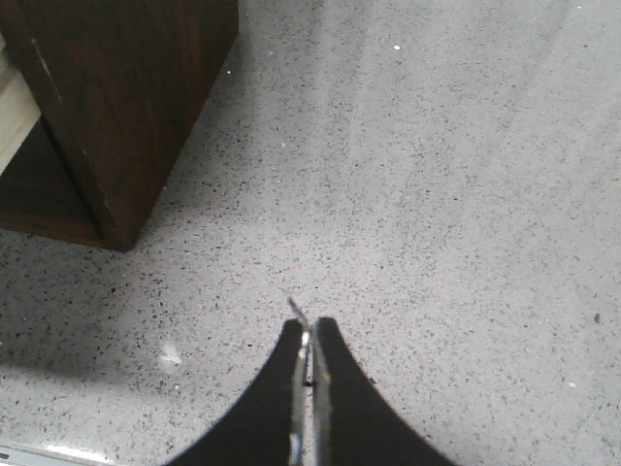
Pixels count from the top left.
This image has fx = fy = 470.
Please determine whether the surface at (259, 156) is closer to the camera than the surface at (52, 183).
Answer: No
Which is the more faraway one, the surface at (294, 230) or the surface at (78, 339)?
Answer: surface at (294, 230)
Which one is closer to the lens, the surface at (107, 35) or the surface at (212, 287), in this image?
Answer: surface at (107, 35)
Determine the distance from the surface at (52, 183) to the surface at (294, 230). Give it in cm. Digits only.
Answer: 14.6
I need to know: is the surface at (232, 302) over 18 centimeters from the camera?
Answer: Yes
